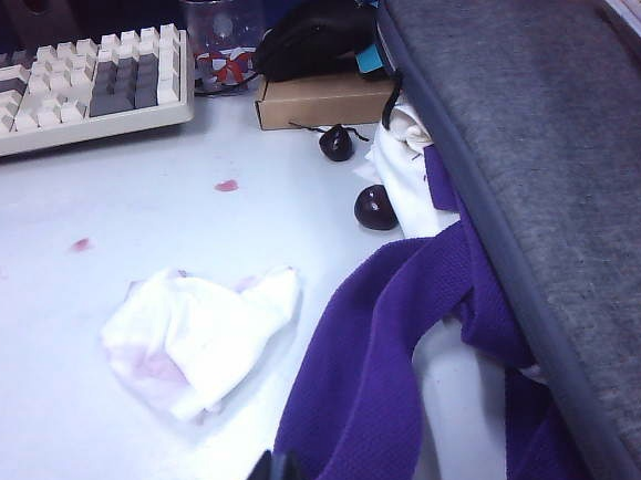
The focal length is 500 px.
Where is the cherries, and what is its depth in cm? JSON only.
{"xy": [375, 207], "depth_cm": 32.8}
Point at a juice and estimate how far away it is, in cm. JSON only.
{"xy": [226, 186], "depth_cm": 39.7}
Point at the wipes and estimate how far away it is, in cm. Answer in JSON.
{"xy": [203, 337], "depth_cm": 27.8}
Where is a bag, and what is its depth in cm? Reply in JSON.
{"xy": [541, 167], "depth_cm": 22.6}
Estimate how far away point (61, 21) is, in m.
0.528
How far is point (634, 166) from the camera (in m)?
0.229
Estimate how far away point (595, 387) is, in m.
0.159
